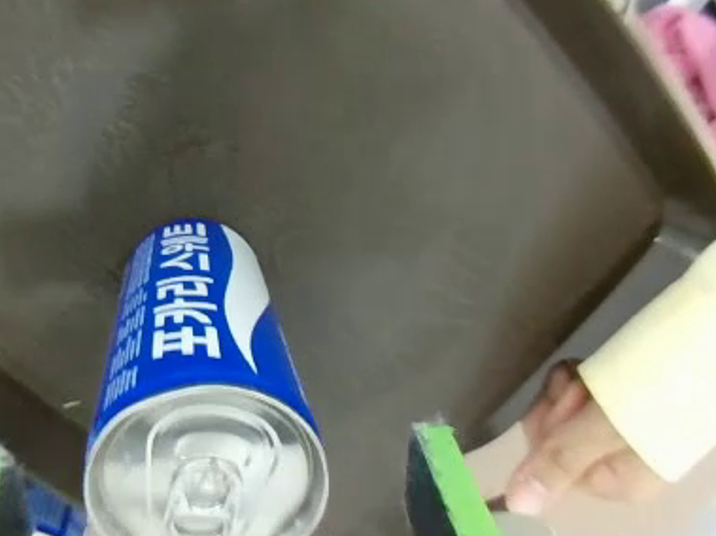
Which is at less depth: the can near (203, 406) or point (284, 312)?
Answer: the can near (203, 406)
Out of point (624, 206) and point (590, 16), which is closer in?
Answer: point (590, 16)
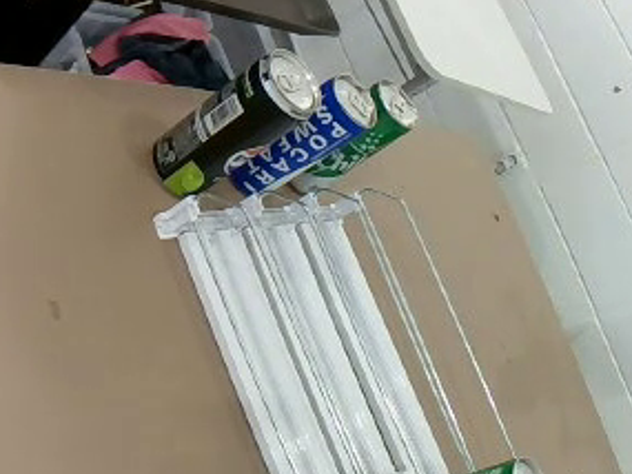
Which is at less depth: point (539, 220) or the rack near (302, 320)?
Answer: the rack near (302, 320)
Out of point (431, 333) and point (626, 65), which is closer in?
Answer: point (431, 333)
